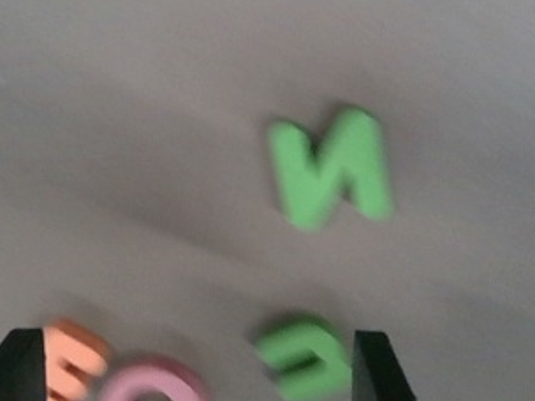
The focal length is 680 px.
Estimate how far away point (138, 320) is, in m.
0.222
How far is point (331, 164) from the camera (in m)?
0.197
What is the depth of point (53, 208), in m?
0.215
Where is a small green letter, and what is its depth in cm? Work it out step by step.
Position in the image: (349, 160)
Edges: (276, 178), (384, 161)
Size in pixels = sqrt((384 - 276)**2 + (178 - 161)**2) = 109 px
True size ~ 3.1 cm
Distance from the camera = focal length * true size / size in pixels = 680 * 3.1 / 109 = 19.3 cm
